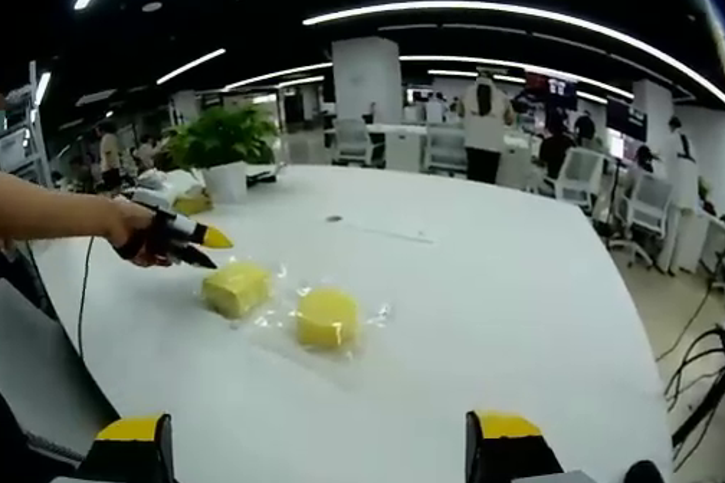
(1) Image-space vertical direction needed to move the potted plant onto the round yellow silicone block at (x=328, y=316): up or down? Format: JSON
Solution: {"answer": "down"}
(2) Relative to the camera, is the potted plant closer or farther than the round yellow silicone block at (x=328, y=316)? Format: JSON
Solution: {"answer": "farther"}
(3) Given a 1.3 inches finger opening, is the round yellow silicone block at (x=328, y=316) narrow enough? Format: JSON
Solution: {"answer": false}
